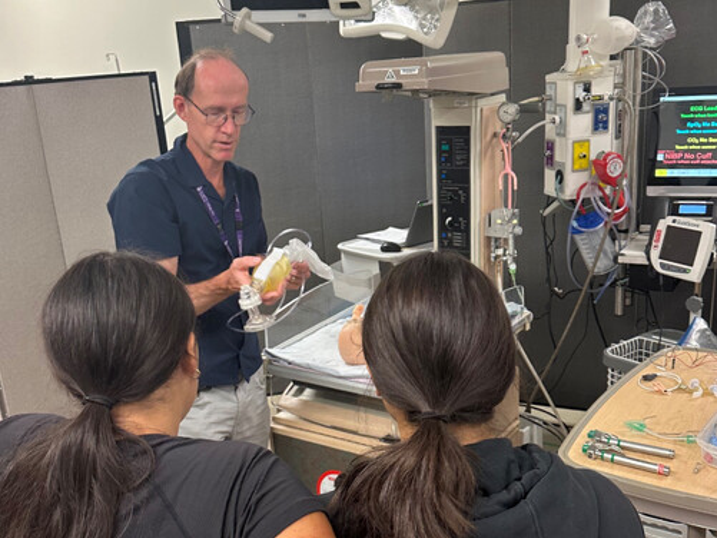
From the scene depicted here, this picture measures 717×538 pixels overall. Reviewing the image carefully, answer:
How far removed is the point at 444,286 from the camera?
1.01 metres

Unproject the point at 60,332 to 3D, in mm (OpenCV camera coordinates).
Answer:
(-425, 91, 1013)

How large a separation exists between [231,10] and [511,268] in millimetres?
1083

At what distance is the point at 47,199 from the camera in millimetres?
2682

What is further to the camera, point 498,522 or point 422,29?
point 422,29

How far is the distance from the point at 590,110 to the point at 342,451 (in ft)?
5.15

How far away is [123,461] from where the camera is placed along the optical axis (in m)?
0.95

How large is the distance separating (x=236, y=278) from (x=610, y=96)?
167cm

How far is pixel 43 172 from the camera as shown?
8.72 ft

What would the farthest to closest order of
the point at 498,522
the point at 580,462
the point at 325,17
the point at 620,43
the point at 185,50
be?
the point at 185,50 > the point at 620,43 > the point at 325,17 > the point at 580,462 > the point at 498,522

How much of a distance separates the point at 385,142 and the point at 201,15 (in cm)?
145

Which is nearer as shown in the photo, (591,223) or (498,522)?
(498,522)

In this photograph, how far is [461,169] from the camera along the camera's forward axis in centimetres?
208

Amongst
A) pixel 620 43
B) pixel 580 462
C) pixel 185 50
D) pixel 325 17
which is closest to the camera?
pixel 580 462

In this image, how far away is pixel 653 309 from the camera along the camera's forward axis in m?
3.30

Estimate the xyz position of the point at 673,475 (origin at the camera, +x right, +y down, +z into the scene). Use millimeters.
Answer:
(683, 449, 1583)

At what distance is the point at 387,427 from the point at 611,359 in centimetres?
111

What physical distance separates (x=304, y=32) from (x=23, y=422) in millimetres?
2833

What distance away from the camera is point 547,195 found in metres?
3.12

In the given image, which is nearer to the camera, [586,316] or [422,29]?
[422,29]

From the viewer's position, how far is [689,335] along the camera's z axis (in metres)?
2.24

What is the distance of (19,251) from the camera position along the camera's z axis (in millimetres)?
2563

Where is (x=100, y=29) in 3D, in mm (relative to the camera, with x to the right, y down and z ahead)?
(-1412, -1314, 3886)
